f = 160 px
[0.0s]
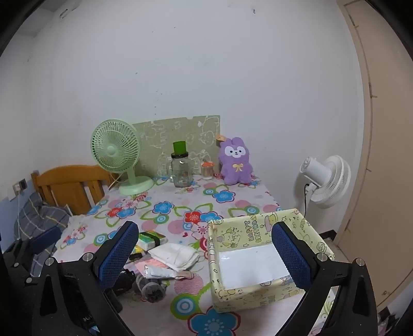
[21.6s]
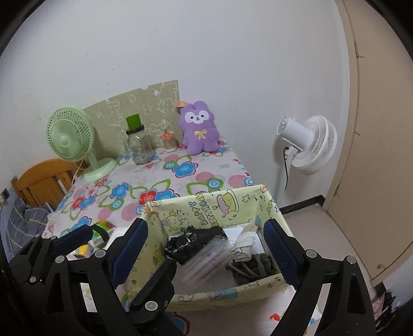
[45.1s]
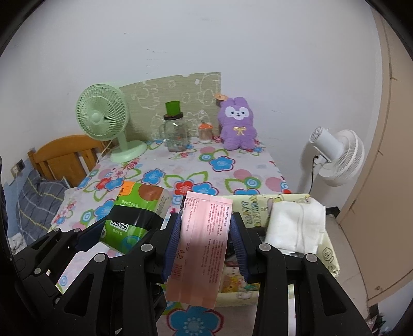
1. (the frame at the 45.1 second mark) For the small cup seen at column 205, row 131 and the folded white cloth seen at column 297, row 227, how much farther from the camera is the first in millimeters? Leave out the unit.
408
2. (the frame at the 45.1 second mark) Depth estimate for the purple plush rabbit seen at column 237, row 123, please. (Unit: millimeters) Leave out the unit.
537
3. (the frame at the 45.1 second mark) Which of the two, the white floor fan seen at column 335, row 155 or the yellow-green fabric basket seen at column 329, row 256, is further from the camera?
white floor fan
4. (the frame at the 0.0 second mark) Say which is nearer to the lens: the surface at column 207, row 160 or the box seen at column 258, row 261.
box seen at column 258, row 261
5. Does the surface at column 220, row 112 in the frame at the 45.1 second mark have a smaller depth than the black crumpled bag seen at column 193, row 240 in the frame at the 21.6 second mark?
Nope.
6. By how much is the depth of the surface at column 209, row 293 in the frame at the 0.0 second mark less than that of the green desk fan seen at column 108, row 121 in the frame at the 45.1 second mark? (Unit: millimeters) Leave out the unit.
194
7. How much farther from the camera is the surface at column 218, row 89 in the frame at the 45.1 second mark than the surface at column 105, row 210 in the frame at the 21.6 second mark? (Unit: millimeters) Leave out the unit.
196
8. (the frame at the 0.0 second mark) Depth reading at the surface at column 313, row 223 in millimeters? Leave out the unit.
967
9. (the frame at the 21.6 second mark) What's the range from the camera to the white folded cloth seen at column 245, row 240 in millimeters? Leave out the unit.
203
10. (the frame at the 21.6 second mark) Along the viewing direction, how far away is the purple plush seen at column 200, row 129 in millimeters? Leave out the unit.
552
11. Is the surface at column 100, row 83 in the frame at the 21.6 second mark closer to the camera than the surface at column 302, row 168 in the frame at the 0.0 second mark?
Yep.
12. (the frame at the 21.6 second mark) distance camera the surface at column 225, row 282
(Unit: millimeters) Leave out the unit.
202
